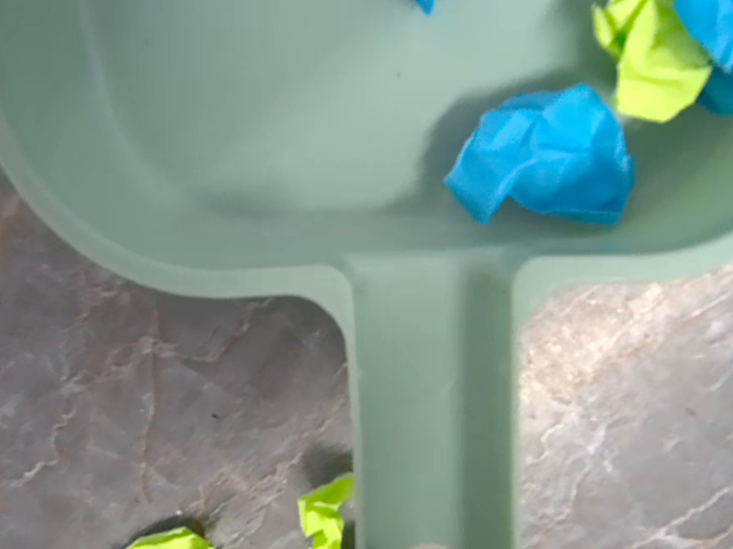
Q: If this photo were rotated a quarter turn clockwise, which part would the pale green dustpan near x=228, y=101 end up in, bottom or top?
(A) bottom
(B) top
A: B
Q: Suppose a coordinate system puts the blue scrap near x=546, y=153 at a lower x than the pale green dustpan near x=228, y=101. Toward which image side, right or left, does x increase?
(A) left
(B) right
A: A
